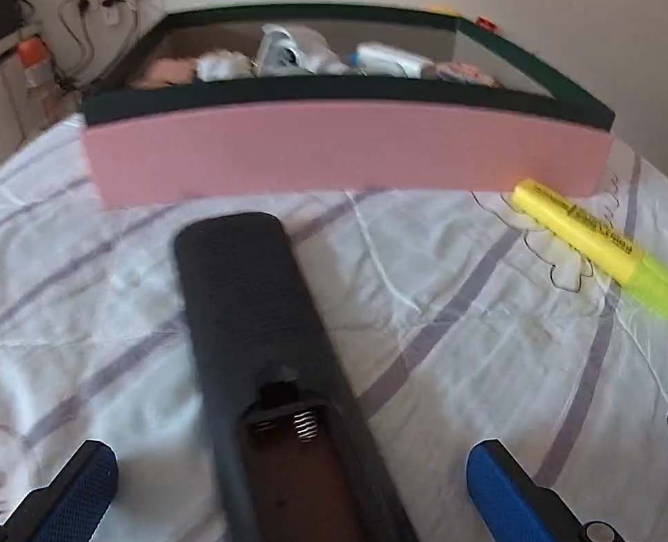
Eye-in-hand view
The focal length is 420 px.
### Estimate depth: the black remote at pixel (292, 413). Use metres. Reply in plain English.
In camera coordinates, the black remote at pixel (292, 413) has a depth of 0.106 m.

### ok so the surface at (533, 37) and the striped bedspread at pixel (38, 310), which one is further away from the camera in this shot
Reply in plain English.
In terms of distance to the camera, between the surface at (533, 37) and the striped bedspread at pixel (38, 310) the larger belongs to the surface at (533, 37).

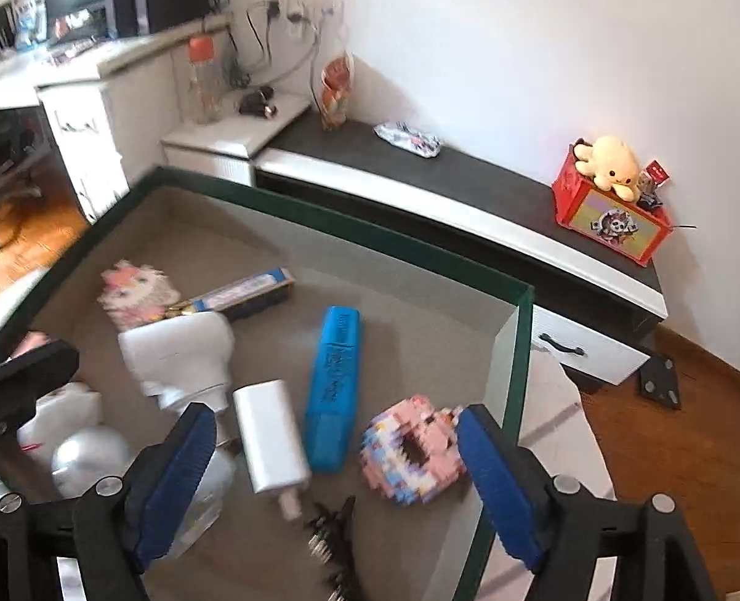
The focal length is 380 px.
### Estimate depth: the surface at (281, 324). Use metres. Reply in plain English.
In camera coordinates, the surface at (281, 324) has a depth of 0.240 m.

### ok so the surface at (106, 68) and the blue highlighter at pixel (333, 386), which one is further away from the camera in this shot
Reply in plain English.
In terms of distance to the camera, between the surface at (106, 68) and the blue highlighter at pixel (333, 386) the larger belongs to the surface at (106, 68).

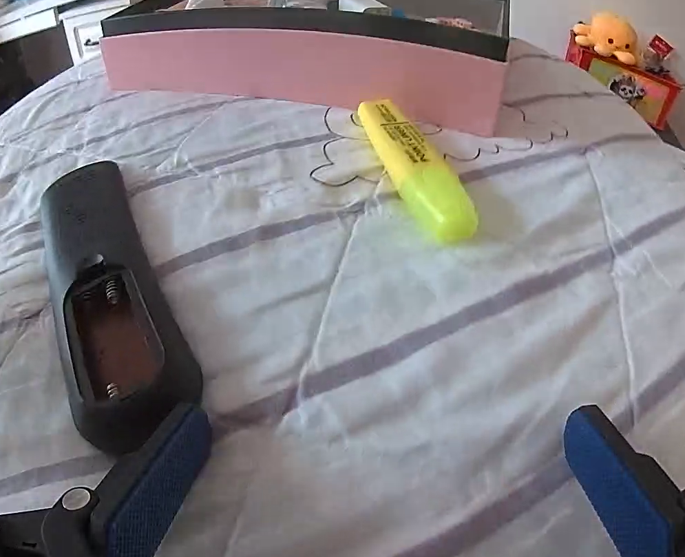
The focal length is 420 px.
### Estimate depth: the pink box at pixel (303, 69). Use metres. Reply in plain English.
In camera coordinates, the pink box at pixel (303, 69) has a depth of 0.224 m.

### ok so the yellow highlighter at pixel (417, 169) and the black remote at pixel (111, 300), which one is further away from the camera in this shot
Reply in plain English.
In terms of distance to the camera, between the yellow highlighter at pixel (417, 169) and the black remote at pixel (111, 300) the larger belongs to the yellow highlighter.

